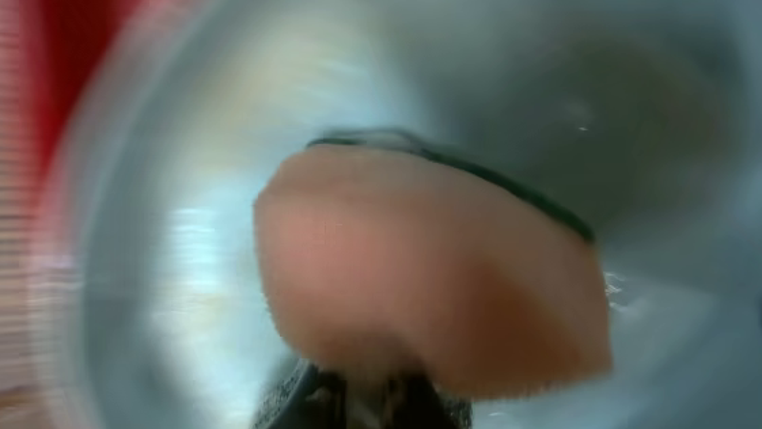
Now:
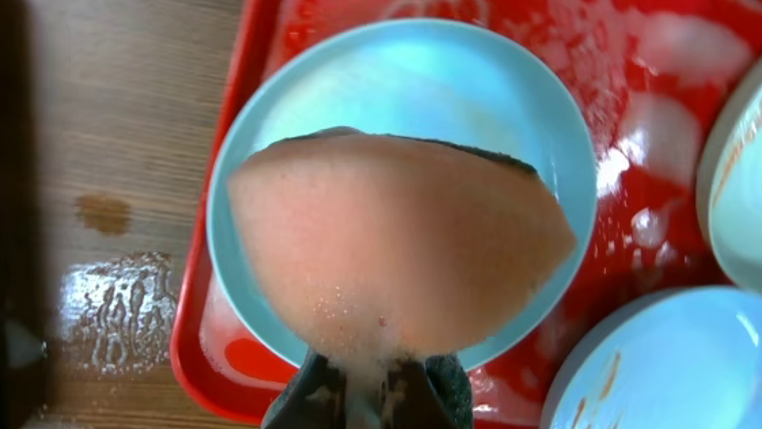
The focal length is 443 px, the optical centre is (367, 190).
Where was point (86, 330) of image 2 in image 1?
out of view
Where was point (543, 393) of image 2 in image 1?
out of view
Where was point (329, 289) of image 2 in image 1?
moved
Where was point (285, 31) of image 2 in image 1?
out of view
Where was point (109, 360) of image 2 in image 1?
out of view
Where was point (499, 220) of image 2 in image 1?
moved
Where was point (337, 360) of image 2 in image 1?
moved
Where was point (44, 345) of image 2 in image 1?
out of view
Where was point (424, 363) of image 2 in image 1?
on the gripper
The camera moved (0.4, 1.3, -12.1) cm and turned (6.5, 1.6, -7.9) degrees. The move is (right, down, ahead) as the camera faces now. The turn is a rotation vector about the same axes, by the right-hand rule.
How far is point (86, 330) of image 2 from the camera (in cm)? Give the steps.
Same point in image 1: out of view, so can't triangulate
Depth by eye ≈ 22.4 cm
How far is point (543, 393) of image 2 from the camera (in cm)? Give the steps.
Same point in image 1: out of view, so can't triangulate
Depth by eye ≈ 27.7 cm
